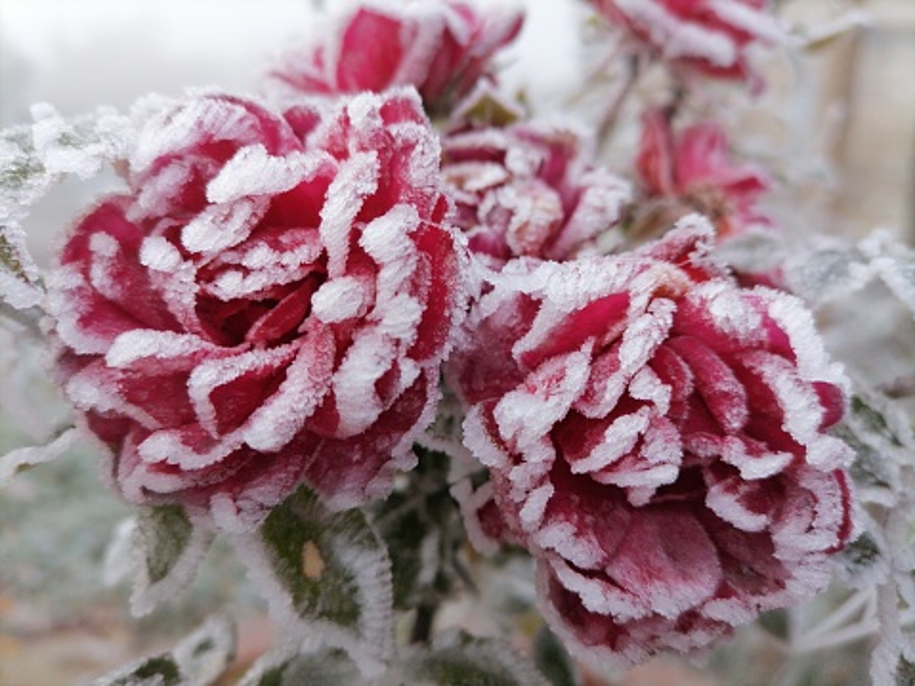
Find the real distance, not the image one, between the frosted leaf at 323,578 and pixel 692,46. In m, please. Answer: About 0.151 m.
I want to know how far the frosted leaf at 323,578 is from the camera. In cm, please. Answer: About 25.4 cm.
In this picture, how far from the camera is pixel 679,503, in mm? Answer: About 241 mm.
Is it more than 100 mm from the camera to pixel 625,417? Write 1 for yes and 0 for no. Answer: 1
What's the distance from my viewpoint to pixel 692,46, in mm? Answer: About 330 mm.
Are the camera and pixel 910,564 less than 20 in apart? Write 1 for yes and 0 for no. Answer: 1
